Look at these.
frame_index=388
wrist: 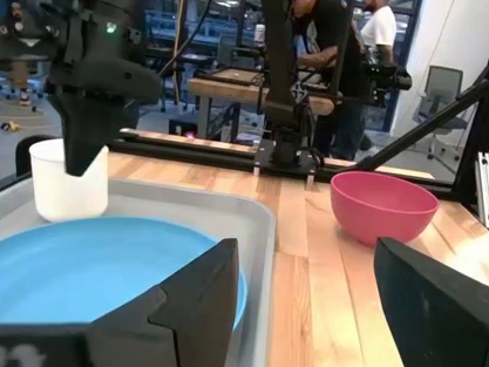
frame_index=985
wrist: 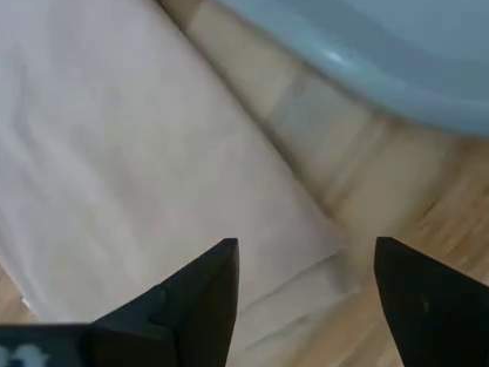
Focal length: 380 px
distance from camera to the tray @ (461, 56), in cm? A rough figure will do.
9
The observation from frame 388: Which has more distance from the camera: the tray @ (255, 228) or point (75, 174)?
tray @ (255, 228)
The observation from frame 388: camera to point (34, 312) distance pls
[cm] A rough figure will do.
34
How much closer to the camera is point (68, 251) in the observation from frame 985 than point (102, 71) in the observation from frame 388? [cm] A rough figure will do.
12
